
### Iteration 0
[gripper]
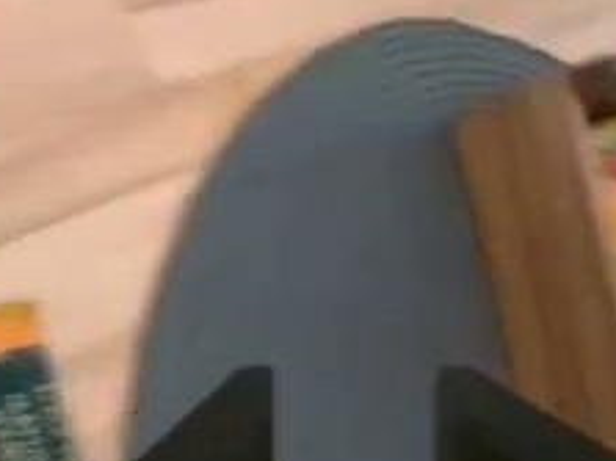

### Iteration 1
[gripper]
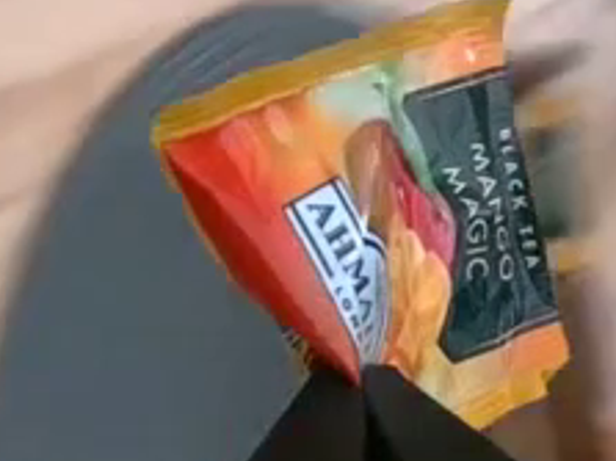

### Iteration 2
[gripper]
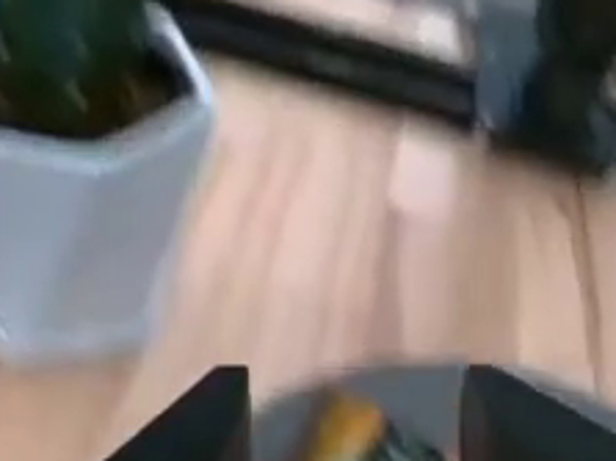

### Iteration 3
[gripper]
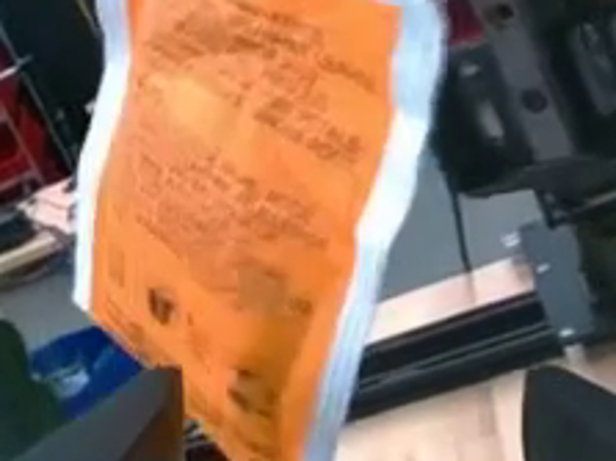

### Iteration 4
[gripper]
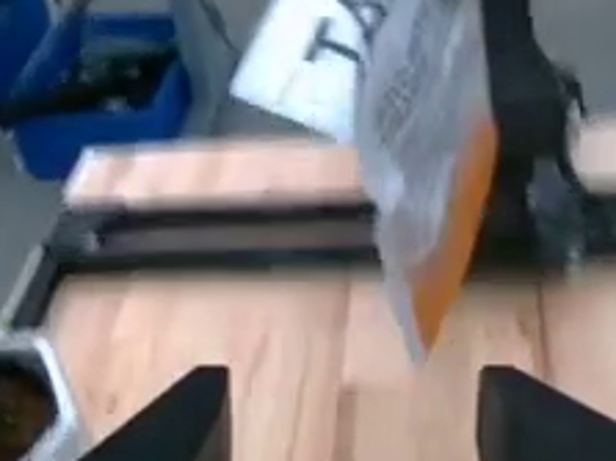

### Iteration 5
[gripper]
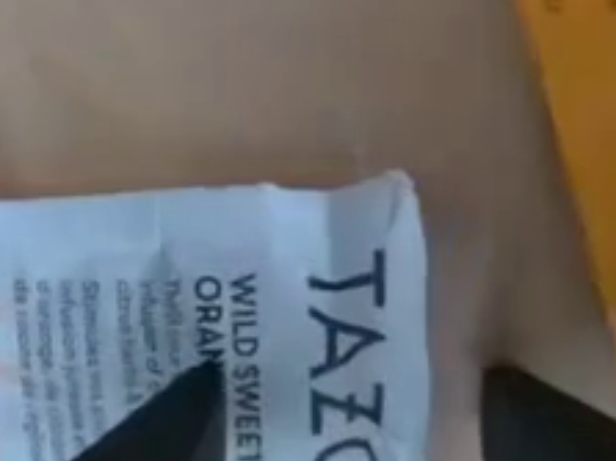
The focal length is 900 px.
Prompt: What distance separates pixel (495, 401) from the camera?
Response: Approximately 10.2cm

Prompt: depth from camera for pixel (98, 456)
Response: Approximately 7.8cm

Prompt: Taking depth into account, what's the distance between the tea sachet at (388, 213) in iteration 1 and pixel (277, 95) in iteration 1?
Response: Approximately 2.1cm

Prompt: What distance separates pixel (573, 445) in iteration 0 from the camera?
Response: Approximately 8.2cm

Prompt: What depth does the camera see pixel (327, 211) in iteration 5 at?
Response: Approximately 10.2cm

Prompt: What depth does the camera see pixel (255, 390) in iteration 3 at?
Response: Approximately 12.1cm

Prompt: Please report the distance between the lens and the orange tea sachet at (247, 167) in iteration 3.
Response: Approximately 11.2cm

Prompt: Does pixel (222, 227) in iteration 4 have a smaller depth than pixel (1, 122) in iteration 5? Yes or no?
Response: No

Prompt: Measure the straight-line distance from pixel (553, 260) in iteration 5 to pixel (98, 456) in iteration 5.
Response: Approximately 5.5cm

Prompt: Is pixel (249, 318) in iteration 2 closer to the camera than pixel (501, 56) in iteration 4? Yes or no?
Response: Yes

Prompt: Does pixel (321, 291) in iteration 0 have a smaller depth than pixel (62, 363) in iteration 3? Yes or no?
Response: Yes

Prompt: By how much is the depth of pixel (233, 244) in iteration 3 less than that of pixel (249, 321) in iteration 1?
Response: 14.8cm

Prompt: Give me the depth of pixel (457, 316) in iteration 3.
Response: Approximately 69.6cm

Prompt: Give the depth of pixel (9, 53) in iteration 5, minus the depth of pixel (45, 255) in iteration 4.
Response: -65.0cm

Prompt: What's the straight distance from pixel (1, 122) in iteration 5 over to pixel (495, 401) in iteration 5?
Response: Approximately 6.5cm

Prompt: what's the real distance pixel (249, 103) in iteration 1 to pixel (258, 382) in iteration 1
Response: Approximately 16.9cm

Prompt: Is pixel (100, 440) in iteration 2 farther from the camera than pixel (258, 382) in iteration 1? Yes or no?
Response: Yes

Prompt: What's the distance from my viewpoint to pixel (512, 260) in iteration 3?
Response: Approximately 77.1cm

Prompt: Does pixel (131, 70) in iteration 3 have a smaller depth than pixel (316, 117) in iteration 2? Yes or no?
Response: Yes

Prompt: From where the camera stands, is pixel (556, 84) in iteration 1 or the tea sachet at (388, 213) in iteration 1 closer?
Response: The tea sachet at (388, 213) in iteration 1

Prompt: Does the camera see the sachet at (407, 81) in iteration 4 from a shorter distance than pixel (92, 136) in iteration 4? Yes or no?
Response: Yes

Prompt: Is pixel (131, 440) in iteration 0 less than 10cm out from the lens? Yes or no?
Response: No

